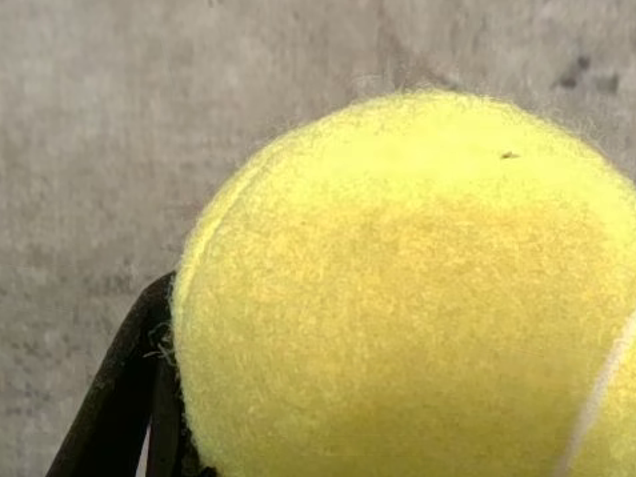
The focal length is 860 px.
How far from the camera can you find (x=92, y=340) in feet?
1.650

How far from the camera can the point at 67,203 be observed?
0.499 metres

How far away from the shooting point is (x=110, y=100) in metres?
0.495

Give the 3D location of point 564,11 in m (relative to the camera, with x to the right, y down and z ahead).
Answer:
(0.133, -0.123, 0.485)

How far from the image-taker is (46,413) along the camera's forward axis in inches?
19.92

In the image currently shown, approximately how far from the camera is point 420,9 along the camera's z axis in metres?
0.487

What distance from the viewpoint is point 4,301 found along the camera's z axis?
503 mm

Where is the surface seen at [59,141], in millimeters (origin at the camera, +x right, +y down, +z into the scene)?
(-146, -54, 497)

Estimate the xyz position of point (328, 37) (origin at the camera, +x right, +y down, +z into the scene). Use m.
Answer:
(0.005, -0.109, 0.490)

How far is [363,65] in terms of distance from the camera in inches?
19.28

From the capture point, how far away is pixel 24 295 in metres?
0.503

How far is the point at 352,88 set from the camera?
1.607 feet

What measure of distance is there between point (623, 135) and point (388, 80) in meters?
0.134
